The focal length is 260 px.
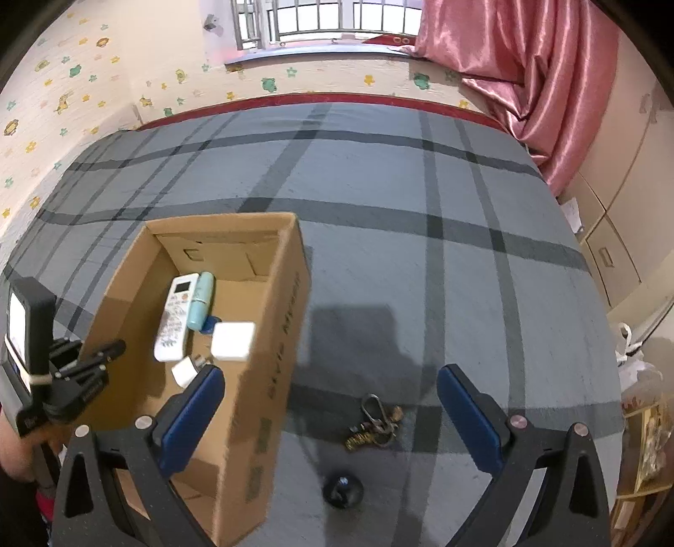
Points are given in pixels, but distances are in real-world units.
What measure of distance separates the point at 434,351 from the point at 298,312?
161 mm

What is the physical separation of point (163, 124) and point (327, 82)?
94.7 centimetres

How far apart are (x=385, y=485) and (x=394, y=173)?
0.509 meters

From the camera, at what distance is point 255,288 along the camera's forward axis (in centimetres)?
33.5

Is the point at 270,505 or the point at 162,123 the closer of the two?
the point at 270,505

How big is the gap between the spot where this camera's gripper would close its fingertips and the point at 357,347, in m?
0.161

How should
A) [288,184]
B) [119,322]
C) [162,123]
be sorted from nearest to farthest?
[119,322]
[288,184]
[162,123]

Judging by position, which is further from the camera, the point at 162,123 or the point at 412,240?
the point at 162,123

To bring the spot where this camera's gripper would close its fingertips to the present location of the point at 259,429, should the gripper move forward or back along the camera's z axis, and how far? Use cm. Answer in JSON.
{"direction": "forward", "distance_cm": 4.5}

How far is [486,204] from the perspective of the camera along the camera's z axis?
0.416 metres

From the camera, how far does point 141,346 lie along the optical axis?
27.1cm

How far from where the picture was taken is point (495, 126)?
77.0 cm

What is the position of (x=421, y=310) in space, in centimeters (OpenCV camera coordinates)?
(11.0, 2.2, 30.6)

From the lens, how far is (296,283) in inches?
10.25

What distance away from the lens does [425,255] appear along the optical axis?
1.159 feet

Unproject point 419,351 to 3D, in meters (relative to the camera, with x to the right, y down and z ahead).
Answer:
(0.099, 0.068, 0.277)

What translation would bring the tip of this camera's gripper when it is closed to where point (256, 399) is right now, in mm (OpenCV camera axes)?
(-56, 41, 41)

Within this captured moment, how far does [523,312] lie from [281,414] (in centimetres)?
33.6

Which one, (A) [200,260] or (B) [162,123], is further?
(B) [162,123]

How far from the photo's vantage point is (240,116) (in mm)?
683

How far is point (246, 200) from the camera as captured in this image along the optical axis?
0.442m

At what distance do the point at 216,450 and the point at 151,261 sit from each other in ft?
0.812

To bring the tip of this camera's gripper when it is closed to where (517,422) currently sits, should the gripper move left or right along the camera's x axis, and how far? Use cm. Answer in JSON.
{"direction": "right", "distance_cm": 6.0}

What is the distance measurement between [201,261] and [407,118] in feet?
2.211

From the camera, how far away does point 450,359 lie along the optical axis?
0.882 feet

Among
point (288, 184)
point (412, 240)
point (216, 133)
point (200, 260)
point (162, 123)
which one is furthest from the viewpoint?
point (162, 123)

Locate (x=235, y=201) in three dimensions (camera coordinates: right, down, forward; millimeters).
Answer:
(-183, -171, 444)
